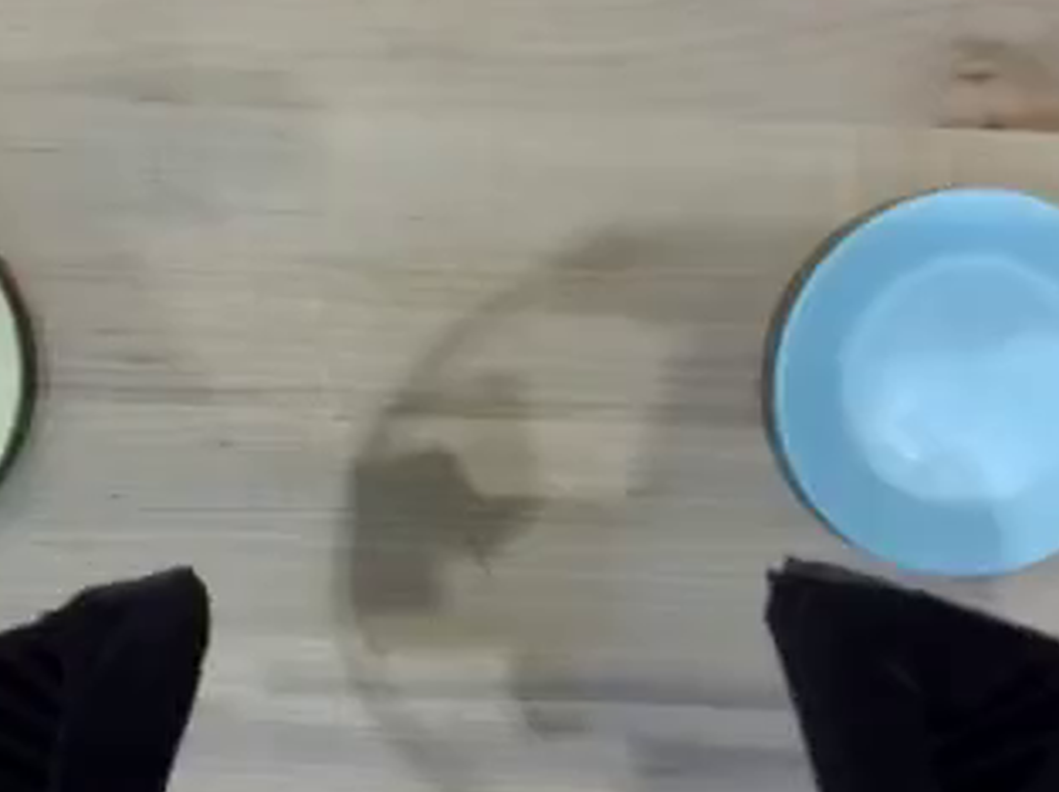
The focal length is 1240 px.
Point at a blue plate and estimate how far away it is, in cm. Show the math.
Pixel: (972, 333)
Opposite edges: (967, 191), (967, 573)
Size in pixels = 573 − 191 = 382 px
Real size ≈ 11.3 cm
Depth = focal length × real size / size in pixels = 1240 × 11.3 / 382 = 36.7 cm
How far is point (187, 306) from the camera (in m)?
0.379
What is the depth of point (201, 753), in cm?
39.6
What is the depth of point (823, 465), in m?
0.373
